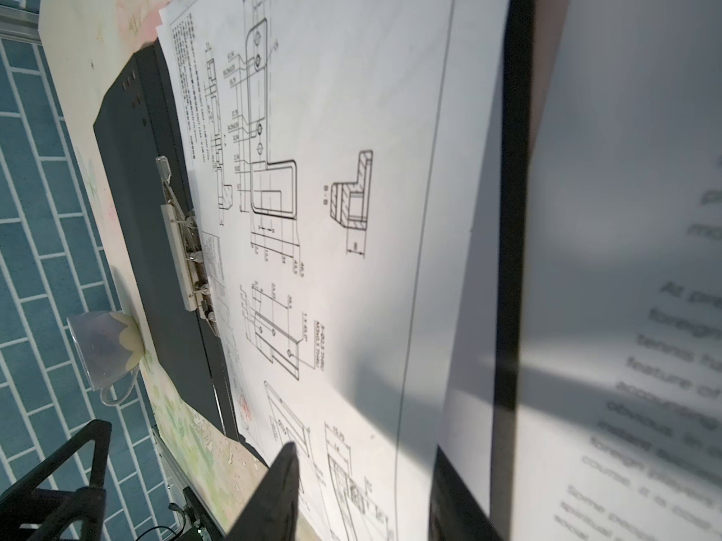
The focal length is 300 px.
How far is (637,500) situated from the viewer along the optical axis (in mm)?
81

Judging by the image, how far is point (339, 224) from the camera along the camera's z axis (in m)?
0.112

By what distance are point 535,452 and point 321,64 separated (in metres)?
0.137

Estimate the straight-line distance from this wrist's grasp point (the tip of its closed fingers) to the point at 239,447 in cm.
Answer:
24.5

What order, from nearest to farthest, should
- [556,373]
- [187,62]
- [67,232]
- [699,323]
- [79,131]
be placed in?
[699,323]
[556,373]
[187,62]
[79,131]
[67,232]

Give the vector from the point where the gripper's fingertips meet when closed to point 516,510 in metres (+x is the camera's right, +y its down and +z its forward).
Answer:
(0.058, 0.025, 0.013)

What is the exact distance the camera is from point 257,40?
12.4cm

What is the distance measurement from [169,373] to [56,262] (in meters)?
0.362

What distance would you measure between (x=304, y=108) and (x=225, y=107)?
0.210 feet

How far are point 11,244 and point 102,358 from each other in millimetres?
263

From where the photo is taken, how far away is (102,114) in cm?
31.6

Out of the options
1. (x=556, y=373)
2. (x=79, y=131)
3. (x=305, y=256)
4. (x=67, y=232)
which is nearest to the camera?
(x=556, y=373)

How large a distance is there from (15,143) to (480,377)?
0.766 metres

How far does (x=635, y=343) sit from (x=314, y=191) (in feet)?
0.349

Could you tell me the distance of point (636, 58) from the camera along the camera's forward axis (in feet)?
0.215

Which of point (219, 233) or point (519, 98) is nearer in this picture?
point (519, 98)

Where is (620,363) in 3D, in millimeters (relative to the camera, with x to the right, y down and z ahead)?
(65, 22, 78)

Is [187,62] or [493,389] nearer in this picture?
[493,389]

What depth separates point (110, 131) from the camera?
31.0 centimetres

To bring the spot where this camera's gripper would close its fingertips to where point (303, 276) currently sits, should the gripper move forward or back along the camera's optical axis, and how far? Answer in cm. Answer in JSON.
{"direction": "forward", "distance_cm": 4.2}

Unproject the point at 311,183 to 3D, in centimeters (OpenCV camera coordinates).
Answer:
(-2.0, -3.2, 12.0)

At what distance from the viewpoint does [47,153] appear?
0.523 m

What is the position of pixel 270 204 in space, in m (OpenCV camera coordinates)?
(-0.043, -0.029, 0.143)

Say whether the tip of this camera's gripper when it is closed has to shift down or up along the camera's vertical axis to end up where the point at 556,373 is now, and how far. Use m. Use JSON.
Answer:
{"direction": "up", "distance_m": 0.026}

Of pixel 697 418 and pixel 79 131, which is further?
pixel 79 131

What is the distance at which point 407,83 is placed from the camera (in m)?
0.084

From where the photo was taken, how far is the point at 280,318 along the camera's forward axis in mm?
156
